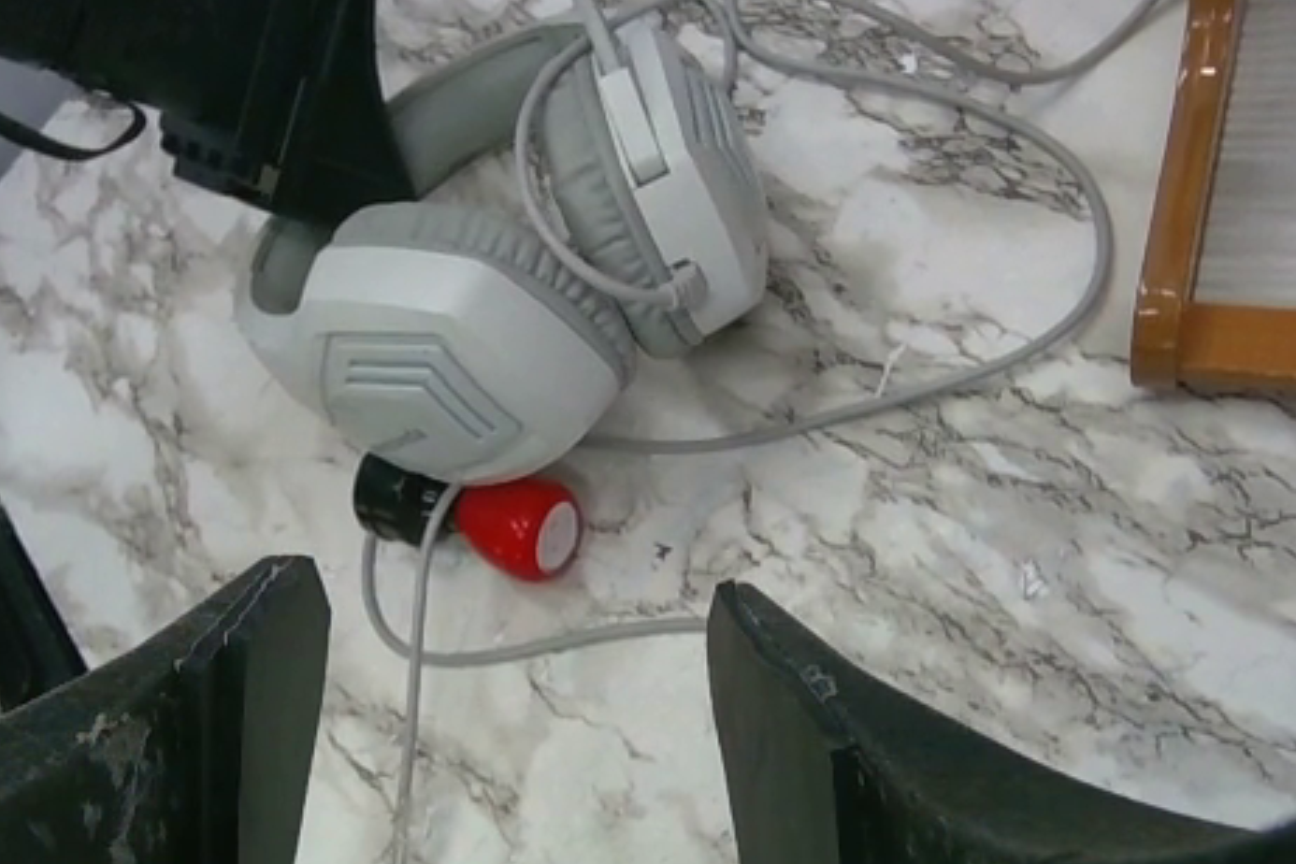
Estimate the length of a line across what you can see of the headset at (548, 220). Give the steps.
Physical size ~ 15.0 cm
Edges: (359, 448), (686, 55)
Size in the image = sqrt((686 - 359)**2 + (448 - 55)**2) = 511 px
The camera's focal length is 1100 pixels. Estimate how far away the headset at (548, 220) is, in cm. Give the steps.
Distance = focal length * physical size / size in the image = 1100 * 15.0 / 511 = 32.3 cm
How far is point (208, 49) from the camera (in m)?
0.340
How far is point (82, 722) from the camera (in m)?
0.095
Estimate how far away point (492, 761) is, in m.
0.374
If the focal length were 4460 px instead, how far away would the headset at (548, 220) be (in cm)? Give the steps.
Distance = focal length * physical size / size in the image = 4460 * 15.0 / 511 = 130.9 cm
